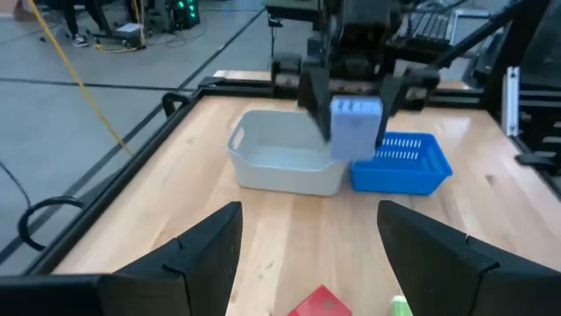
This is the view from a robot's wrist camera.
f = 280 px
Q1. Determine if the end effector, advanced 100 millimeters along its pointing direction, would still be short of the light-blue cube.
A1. Yep

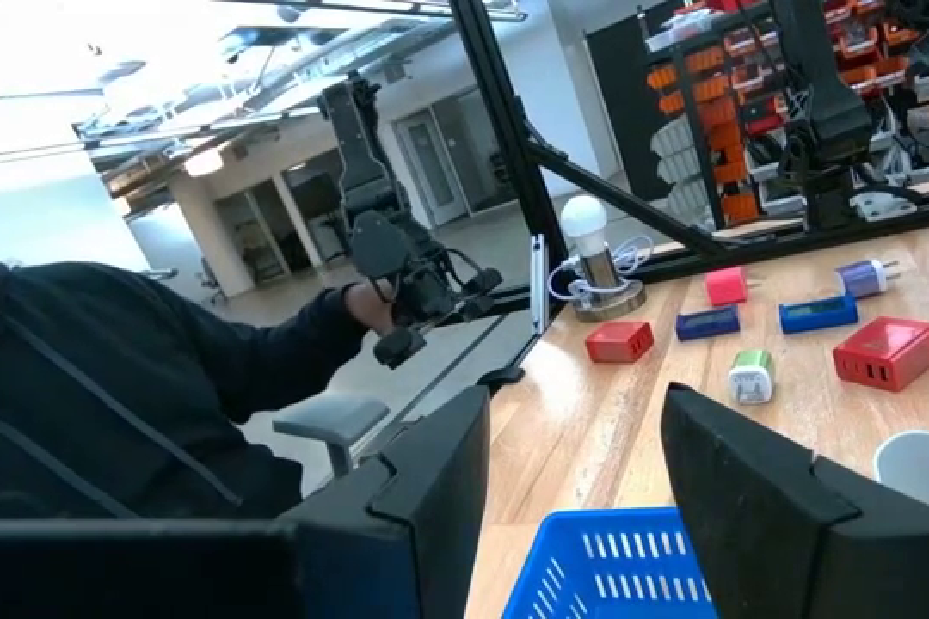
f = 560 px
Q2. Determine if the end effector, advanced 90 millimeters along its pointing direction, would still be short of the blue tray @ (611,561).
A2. Yep

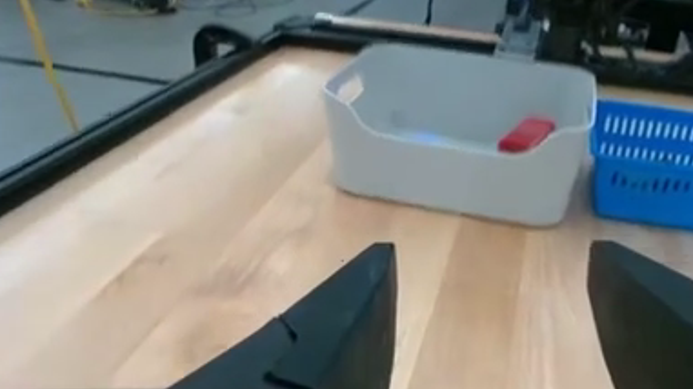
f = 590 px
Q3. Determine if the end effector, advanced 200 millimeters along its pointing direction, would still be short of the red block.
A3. Yep

